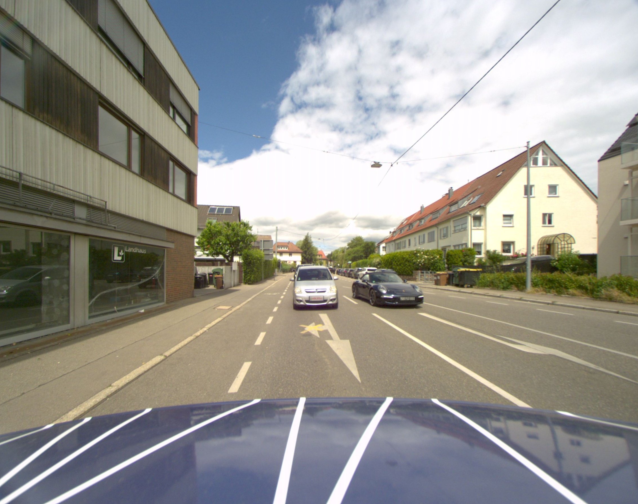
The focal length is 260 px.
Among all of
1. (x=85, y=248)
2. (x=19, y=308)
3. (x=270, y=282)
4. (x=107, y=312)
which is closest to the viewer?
(x=85, y=248)

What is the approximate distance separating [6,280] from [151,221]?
1015 cm

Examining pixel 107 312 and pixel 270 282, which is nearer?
pixel 107 312

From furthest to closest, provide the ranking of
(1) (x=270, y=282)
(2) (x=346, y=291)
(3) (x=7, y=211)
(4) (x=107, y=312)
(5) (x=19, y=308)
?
(1) (x=270, y=282)
(2) (x=346, y=291)
(5) (x=19, y=308)
(4) (x=107, y=312)
(3) (x=7, y=211)

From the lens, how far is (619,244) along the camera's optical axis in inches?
581

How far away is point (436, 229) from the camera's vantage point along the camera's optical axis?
128 feet

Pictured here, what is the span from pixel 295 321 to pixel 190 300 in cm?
676

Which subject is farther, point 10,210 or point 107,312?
point 107,312

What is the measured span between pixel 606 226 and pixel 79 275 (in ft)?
77.5

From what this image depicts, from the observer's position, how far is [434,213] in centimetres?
4140

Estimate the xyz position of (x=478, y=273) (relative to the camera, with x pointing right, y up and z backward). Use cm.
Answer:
(1079, -151, -1826)

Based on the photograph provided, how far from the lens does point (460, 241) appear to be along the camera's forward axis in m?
29.8

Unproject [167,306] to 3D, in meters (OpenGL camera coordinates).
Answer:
(-6.02, -2.16, -9.64)

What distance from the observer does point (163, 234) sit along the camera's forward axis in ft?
31.4

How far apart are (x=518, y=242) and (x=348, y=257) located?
137ft

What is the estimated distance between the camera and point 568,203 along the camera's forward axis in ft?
91.9

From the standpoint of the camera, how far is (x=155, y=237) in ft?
29.8

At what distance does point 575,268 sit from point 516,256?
21.1 ft

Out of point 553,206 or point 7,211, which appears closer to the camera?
point 7,211

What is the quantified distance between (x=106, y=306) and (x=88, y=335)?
4.48 metres

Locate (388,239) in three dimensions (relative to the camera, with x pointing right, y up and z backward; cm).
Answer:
(1624, 272, -6305)

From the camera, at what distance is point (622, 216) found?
14724 millimetres

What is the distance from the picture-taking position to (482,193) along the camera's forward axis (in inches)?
1236
